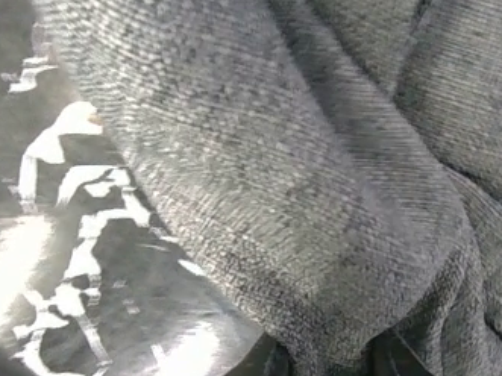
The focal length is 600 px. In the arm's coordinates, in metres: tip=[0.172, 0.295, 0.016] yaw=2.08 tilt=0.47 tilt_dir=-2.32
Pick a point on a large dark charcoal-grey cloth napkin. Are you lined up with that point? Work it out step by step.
Large dark charcoal-grey cloth napkin: at (498, 126)
Spot straight below the gripper: (334, 335)
Gap right in the picture ≈ 0.035 m
Gap up in the picture ≈ 0.053 m
Picture right, in the arm's axes = (cos(yaw), sin(yaw)) = (cos(2.08), sin(2.08)) = (-0.487, 0.873)
Picture up, in the arm's axes = (-sin(yaw), cos(yaw)) = (-0.873, -0.487)
Move = gap right × picture right + gap up × picture up = 0.035 × (-0.487, 0.873) + 0.053 × (-0.873, -0.487) = (-0.063, 0.005) m
Goal = tip + move = (0.172, 0.295) + (-0.063, 0.005) = (0.109, 0.300) m
Distance to move = √((-0.063)² + 0.005²) = 0.063 m
Lined up (within 0.02 m)? 0.063 ≥ 0.02, so no
